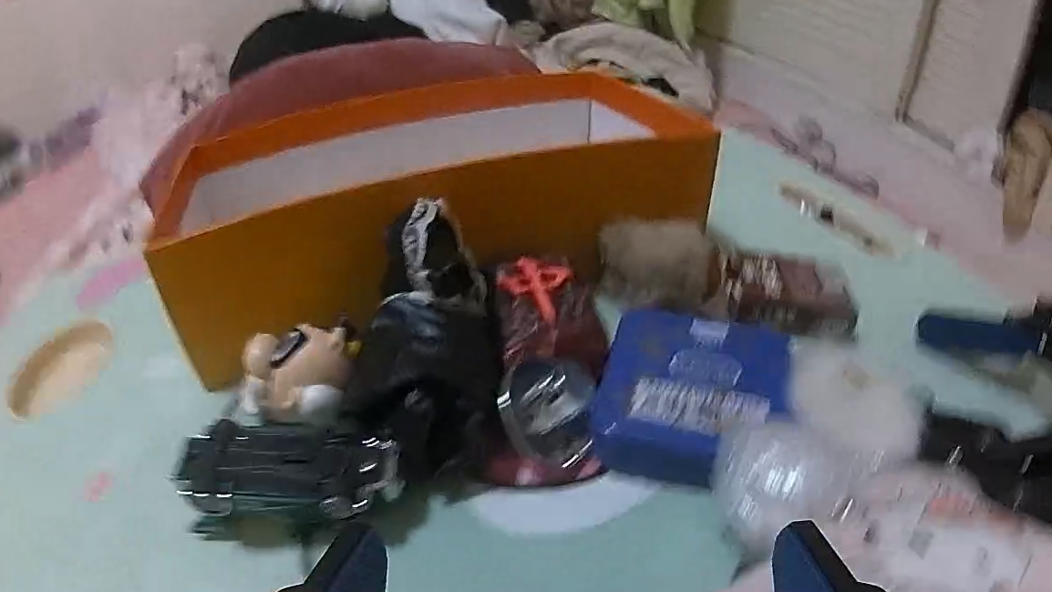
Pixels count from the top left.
Operator: Relative to the small toy figurine at pixel (298, 377), is the blue case at pixel (678, 380) on the left or the right in the image?
Robot: right
Operator: Relative to the orange box at pixel (273, 220), how far left/right, up/down and forward/back is the toy car at pixel (304, 475), using the camera's directions? In inches, please. Round it.
Robot: 1 to the right, 3 down, 1 back
Operator: To land on the orange box at pixel (273, 220), should the blue case at pixel (678, 380) move up or down on screen?
Robot: up
Operator: Does the blue case at pixel (678, 380) have a width larger than 6in? Answer yes or no.
Robot: no
Operator: The orange box at pixel (273, 220) remains still. In the picture, must the small toy figurine at pixel (298, 377) travel down or up to get to it?
Robot: up
